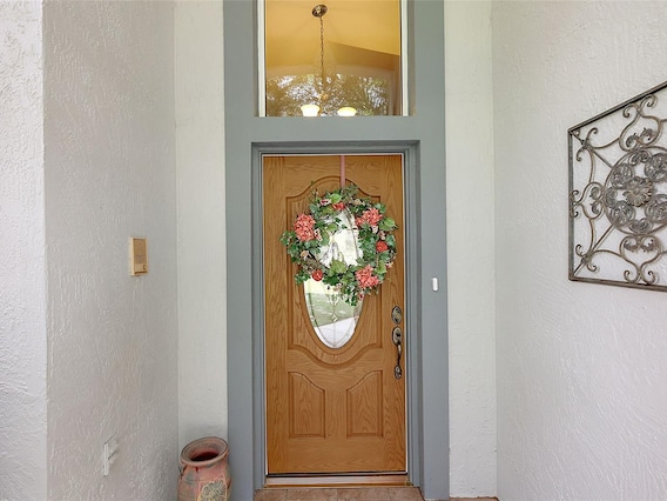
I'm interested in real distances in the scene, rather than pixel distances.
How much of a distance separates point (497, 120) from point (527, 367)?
1.26 metres

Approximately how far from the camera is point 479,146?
1887 millimetres

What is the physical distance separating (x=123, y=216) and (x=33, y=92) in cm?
51

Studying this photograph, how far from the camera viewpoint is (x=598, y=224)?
3.93 ft

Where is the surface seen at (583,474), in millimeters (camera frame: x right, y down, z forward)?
(910, 819, 1282)

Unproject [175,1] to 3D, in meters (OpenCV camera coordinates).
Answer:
(-0.87, -1.37, 1.83)

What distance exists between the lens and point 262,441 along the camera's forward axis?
194 cm

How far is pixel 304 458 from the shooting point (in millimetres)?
2025

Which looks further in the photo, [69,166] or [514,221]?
[514,221]

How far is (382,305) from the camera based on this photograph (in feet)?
6.76

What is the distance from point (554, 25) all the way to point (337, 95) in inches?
41.1

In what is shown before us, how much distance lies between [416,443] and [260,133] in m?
1.94

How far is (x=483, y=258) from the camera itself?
190 cm

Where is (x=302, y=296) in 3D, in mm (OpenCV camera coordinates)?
(-192, 280, 2034)

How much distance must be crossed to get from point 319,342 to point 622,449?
1.36 meters

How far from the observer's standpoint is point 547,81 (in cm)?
146

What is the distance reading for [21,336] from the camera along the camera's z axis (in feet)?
3.00

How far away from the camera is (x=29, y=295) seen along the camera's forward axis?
914 millimetres

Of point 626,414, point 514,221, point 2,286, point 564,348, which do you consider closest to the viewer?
point 2,286

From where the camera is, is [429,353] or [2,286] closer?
[2,286]

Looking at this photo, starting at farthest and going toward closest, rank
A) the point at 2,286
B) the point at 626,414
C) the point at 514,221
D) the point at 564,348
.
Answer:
the point at 514,221 → the point at 564,348 → the point at 626,414 → the point at 2,286

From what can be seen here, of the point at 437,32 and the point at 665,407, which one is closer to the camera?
the point at 665,407

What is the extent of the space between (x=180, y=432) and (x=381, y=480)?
1.19m
